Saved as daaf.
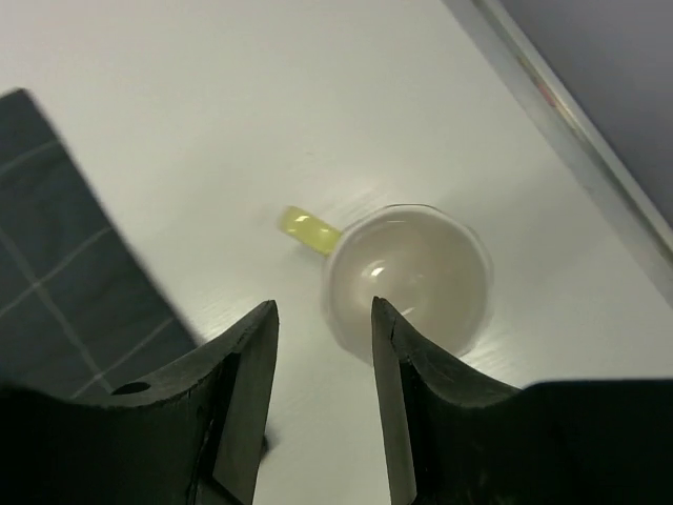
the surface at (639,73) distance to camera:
29 centimetres
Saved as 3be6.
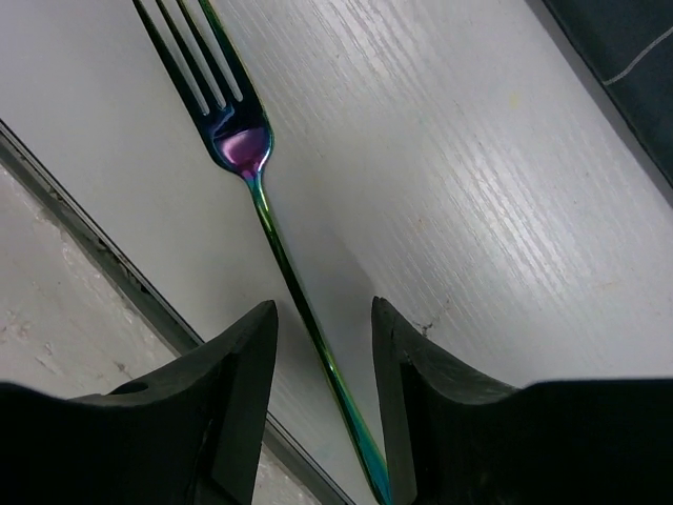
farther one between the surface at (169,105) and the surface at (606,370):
the surface at (606,370)
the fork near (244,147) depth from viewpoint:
15 centimetres
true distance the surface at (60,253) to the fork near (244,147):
8 centimetres
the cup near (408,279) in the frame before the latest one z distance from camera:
31 centimetres
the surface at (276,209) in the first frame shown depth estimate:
32 centimetres
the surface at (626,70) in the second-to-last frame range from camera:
30 centimetres
